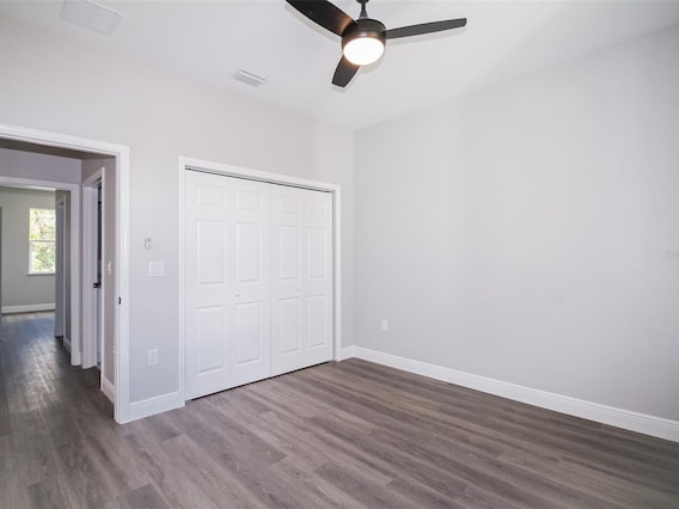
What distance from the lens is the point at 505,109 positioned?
3474mm

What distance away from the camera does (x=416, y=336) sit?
13.6ft

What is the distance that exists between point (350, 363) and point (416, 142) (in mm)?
2683

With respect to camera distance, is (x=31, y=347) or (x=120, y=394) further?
(x=31, y=347)

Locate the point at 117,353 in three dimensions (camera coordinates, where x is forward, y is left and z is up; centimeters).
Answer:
(288, 177, -78)

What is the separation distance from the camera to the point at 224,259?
3586 mm

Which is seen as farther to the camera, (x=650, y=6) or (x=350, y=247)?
(x=350, y=247)

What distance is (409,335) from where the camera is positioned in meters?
4.20

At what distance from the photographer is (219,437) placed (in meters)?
2.66

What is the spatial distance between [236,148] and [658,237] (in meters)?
3.54

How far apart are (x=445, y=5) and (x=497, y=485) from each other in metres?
2.93

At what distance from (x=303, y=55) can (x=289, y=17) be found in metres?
0.47

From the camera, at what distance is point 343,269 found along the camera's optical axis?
4696 millimetres

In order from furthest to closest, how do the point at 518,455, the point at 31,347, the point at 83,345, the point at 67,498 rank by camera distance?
the point at 31,347
the point at 83,345
the point at 518,455
the point at 67,498

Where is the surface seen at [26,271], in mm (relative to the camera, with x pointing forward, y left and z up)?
(8469, 7379, -406)

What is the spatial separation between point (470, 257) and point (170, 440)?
3038 millimetres

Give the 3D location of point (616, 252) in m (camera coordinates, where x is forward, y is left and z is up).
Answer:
(2.91, -2.11, 0.01)

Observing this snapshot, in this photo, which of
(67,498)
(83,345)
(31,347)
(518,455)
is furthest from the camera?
(31,347)

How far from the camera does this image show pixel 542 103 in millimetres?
3257

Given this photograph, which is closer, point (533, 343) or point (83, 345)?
point (533, 343)

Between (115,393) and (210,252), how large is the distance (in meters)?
1.41

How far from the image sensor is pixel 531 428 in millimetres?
2856

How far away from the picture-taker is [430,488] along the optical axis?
2130 mm
